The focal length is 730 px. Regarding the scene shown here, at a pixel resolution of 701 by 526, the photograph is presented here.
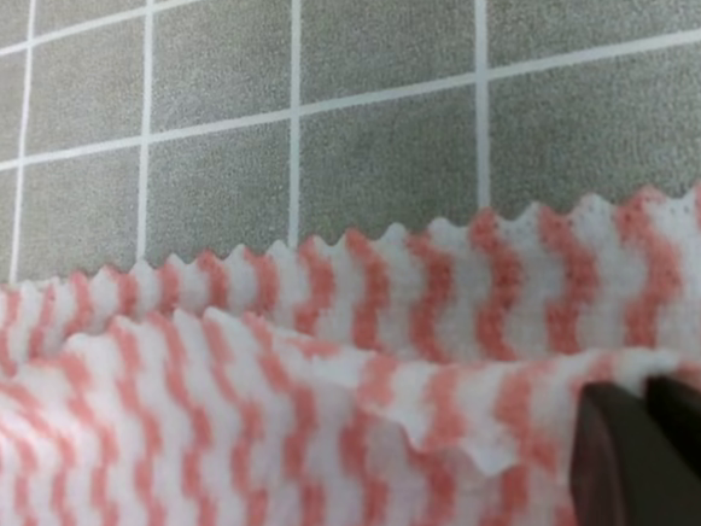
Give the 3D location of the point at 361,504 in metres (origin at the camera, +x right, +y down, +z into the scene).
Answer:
(0.002, 0.051, 0.153)

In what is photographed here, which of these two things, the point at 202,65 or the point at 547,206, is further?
the point at 202,65

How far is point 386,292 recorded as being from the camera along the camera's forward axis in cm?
16.6

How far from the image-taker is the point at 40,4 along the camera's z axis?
235mm

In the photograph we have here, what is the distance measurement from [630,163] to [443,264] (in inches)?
1.69

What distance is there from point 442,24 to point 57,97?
12.1 centimetres

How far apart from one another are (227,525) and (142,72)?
0.415ft

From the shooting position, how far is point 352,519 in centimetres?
15.4

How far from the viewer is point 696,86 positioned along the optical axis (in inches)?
5.80

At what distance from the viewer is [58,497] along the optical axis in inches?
7.34

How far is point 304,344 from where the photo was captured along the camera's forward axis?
164 millimetres

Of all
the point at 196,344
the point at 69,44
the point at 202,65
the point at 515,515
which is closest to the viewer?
the point at 515,515

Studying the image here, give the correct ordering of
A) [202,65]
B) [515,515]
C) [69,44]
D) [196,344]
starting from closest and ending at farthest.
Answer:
[515,515] < [196,344] < [202,65] < [69,44]

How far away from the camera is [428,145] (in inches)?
6.68

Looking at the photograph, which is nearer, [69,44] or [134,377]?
[134,377]

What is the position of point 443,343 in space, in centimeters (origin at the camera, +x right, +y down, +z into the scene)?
(2.0, 1.7, 15.9)

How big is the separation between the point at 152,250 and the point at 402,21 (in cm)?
8.8

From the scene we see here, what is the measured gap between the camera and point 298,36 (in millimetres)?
191

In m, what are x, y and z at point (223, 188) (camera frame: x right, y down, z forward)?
(-0.033, -0.019, 0.193)

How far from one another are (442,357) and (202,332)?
0.06m

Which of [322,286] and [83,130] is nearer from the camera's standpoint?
[322,286]

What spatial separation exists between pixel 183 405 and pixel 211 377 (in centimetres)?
1.0

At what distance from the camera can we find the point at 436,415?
0.14m
